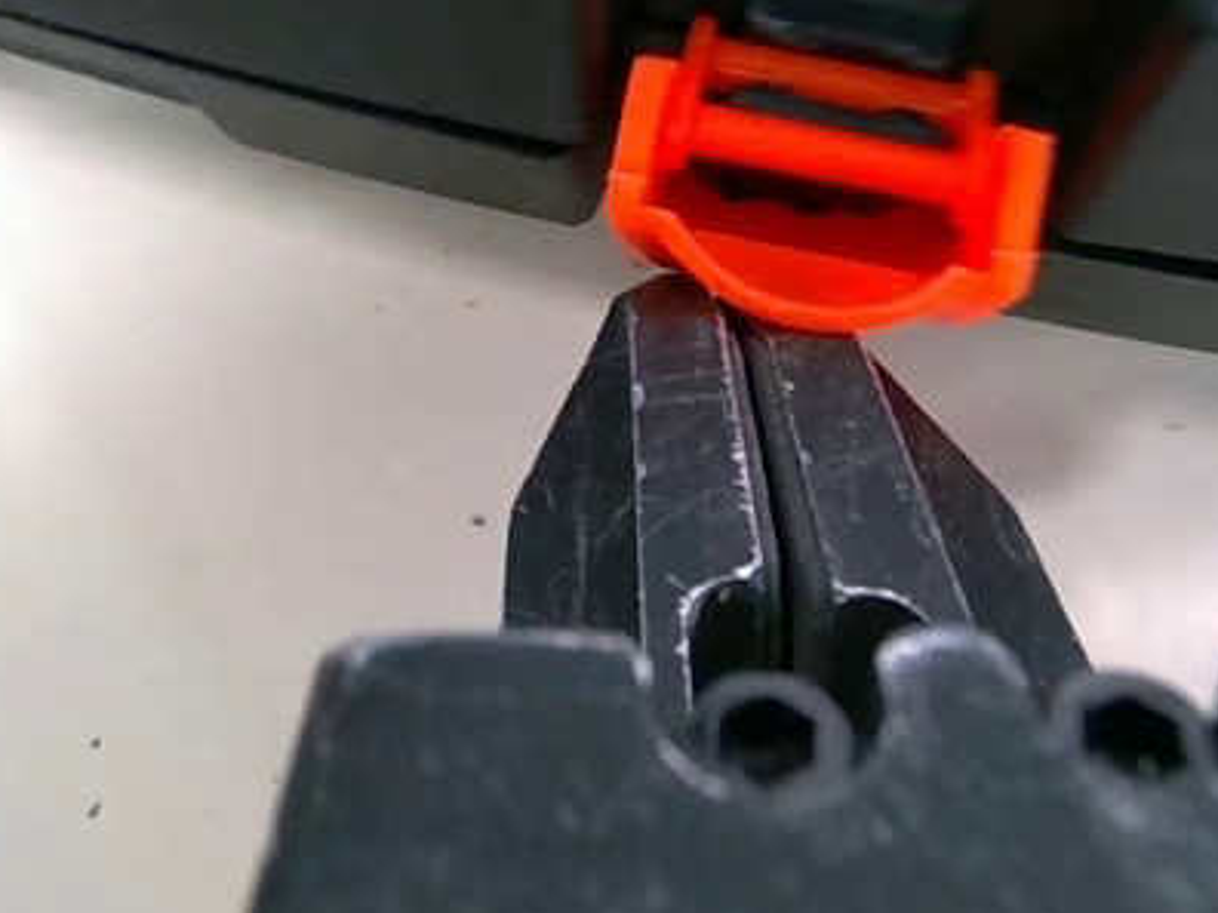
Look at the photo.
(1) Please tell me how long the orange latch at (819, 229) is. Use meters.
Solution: About 0.027 m.
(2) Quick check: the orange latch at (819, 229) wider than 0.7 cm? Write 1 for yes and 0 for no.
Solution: 1
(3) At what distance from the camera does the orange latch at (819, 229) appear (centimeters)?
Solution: It's 8.5 cm away.
